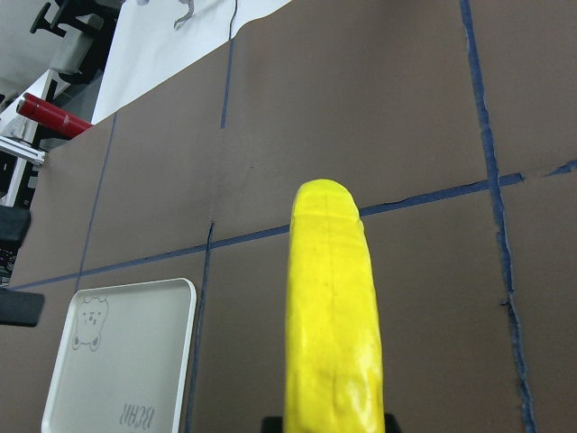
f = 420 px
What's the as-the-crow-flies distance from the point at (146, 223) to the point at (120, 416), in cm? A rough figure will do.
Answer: 32 centimeters
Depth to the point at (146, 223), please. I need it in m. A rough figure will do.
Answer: 0.77 meters
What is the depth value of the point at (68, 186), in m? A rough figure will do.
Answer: 1.06 meters
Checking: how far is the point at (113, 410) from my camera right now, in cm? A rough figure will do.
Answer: 65 centimeters
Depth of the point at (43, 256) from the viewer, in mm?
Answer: 1021 millimeters
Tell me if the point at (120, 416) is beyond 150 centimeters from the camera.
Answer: no
